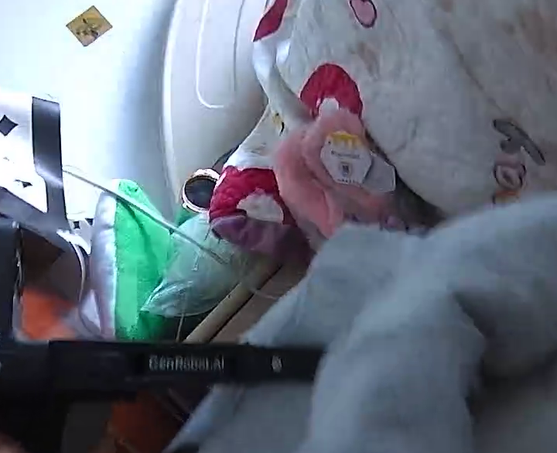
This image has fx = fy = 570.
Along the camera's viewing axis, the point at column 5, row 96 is 46.6 centimeters out.
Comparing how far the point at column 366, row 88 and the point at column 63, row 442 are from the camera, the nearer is the point at column 63, row 442.
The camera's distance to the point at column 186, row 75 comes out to 105.8 centimeters.
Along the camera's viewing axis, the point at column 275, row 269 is 74.3 centimeters out.
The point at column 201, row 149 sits 103.1 centimeters from the camera.
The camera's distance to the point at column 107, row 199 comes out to 74.8 centimeters.
